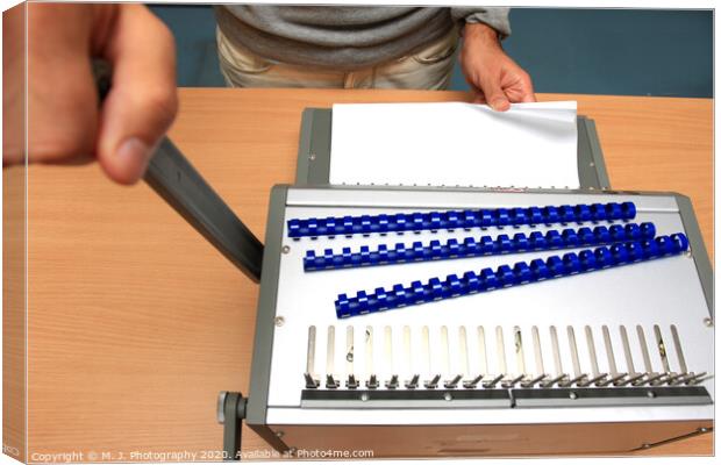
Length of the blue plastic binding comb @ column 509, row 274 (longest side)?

approximately 0.315m

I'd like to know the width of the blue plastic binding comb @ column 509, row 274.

approximately 0.016m

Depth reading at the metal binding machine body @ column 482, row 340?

approximately 0.654m

